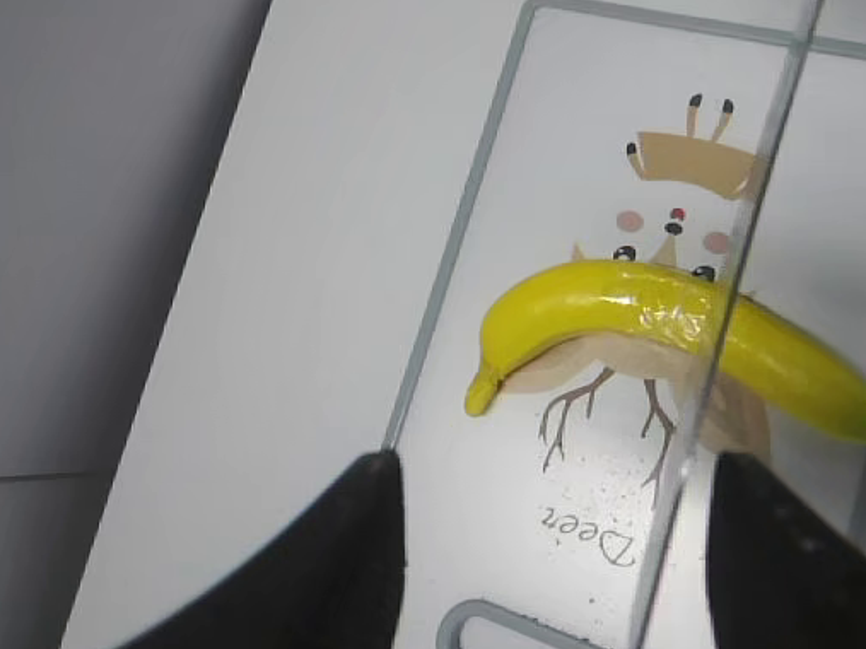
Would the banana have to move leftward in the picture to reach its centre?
yes
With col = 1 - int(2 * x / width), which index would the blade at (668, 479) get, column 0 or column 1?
column 0
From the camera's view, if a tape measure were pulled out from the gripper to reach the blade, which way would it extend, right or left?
right
